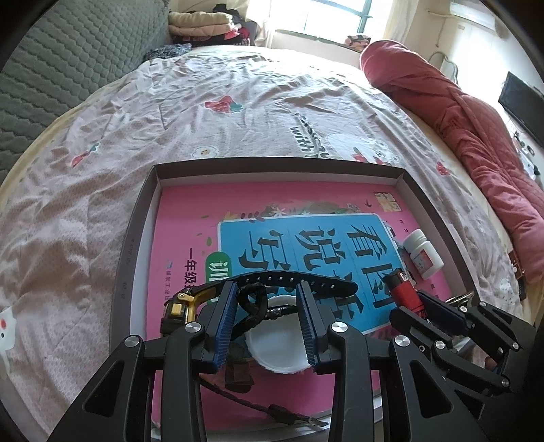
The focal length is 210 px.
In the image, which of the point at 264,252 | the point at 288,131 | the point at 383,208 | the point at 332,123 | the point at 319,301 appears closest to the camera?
the point at 319,301

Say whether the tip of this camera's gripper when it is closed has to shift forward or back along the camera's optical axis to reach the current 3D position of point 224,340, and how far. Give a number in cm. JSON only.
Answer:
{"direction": "back", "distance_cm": 5.1}

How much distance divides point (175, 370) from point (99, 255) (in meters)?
0.145

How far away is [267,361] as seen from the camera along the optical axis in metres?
0.106

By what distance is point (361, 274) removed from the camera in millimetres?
162

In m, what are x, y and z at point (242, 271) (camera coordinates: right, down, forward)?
(-0.019, 0.028, 0.153)

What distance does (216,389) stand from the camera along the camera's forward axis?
0.333 feet

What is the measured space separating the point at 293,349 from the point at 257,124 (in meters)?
0.305

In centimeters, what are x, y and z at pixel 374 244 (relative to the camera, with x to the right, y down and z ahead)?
(10.1, 1.1, 18.2)

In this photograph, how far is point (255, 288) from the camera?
117 mm

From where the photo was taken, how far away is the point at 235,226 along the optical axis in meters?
0.176

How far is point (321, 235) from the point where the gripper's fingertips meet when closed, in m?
0.076

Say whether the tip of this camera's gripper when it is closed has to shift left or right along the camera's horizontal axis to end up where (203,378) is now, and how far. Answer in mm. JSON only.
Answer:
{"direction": "left", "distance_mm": 40}

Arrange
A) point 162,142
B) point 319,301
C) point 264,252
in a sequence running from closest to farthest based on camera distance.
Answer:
point 319,301 < point 264,252 < point 162,142

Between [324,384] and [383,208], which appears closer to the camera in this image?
[324,384]

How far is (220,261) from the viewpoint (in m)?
0.156

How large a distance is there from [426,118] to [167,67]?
3.332ft

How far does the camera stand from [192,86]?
367 millimetres

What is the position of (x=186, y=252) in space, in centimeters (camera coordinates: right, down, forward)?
(-6.4, 1.5, 15.6)

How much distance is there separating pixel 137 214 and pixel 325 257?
0.156 m

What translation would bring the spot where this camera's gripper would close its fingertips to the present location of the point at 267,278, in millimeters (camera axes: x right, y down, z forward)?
(-1, -5, 5)

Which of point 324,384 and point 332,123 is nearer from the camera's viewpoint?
point 324,384

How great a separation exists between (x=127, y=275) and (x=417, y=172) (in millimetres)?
426

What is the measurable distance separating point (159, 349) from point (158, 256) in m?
0.098

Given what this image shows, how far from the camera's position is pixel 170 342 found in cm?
6.6

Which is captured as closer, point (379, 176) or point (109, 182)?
point (109, 182)

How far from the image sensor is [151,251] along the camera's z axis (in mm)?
153
